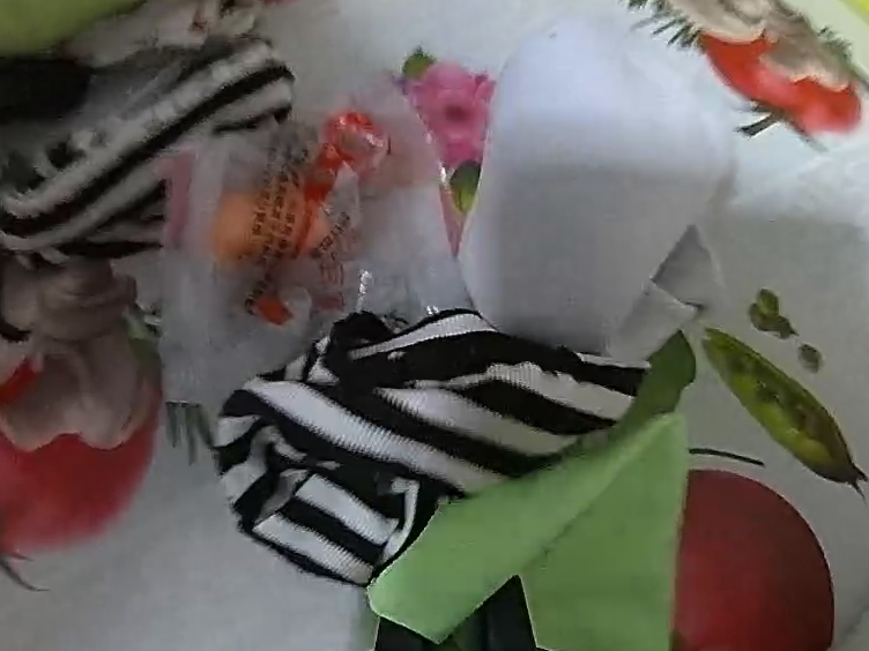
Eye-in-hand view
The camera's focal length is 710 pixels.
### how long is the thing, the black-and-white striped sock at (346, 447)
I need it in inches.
Lengthwise, the black-and-white striped sock at (346, 447) comes in at around 2.5 in.

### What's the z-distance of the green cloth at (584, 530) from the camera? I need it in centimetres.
The green cloth at (584, 530) is at a depth of 12.8 cm.

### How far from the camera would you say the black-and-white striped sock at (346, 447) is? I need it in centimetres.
The black-and-white striped sock at (346, 447) appears at a camera distance of 11.4 cm.

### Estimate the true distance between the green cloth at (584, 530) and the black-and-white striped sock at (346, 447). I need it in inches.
The estimated distance from the black-and-white striped sock at (346, 447) to the green cloth at (584, 530) is 1.8 in.

